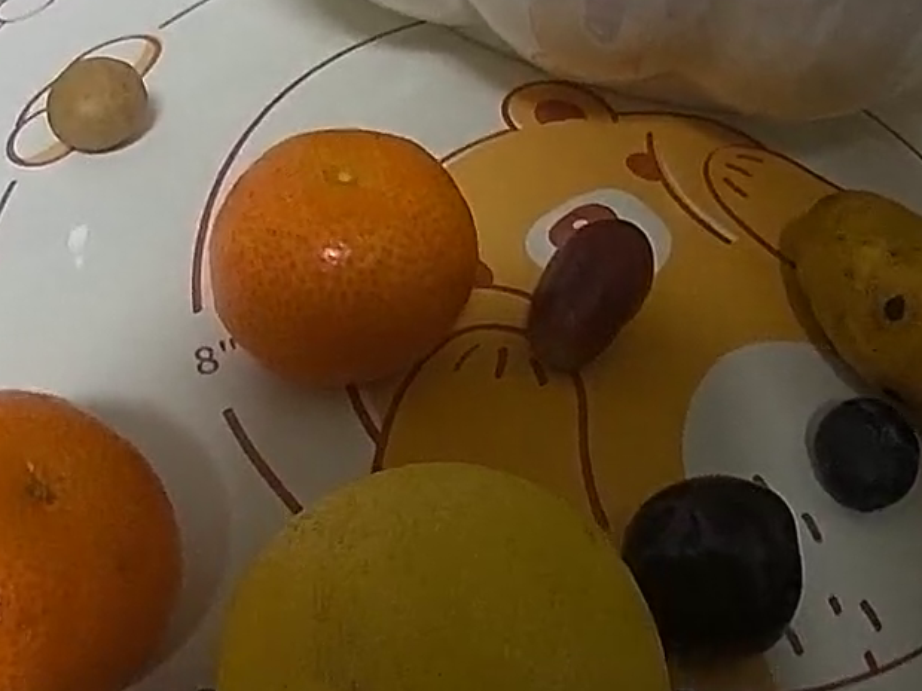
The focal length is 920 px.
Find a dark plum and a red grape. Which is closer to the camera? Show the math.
Dark plum: pixel (716, 568), depth ≈ 13.1 cm
Red grape: pixel (592, 293), depth ≈ 16.2 cm
Compare the depths: 13.1 < 16.2
Closer: dark plum
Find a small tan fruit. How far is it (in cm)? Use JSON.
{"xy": [101, 107], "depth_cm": 18.1}
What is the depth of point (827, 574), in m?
0.15
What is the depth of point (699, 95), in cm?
18.9
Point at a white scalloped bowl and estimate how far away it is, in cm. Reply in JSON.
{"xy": [753, 21], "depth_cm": 14.8}
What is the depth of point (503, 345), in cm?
17.3
